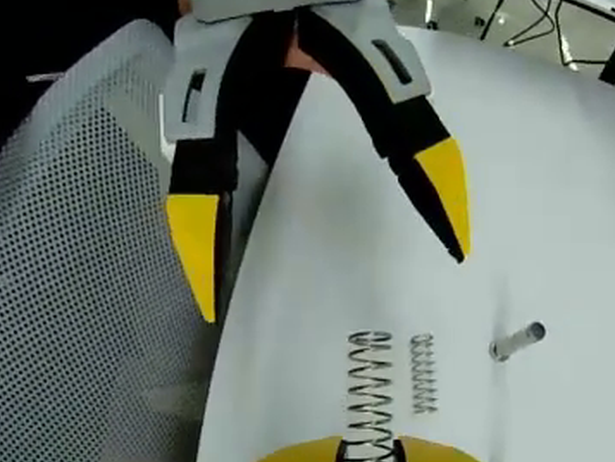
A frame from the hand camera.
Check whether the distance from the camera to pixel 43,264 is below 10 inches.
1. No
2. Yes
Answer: 2
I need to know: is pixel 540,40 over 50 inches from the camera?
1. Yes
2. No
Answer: 1
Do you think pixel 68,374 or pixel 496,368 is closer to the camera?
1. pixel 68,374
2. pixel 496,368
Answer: 1
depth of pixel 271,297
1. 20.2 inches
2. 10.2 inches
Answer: 2
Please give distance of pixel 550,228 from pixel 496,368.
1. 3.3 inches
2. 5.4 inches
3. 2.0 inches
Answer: 2
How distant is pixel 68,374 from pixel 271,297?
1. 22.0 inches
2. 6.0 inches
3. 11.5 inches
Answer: 2
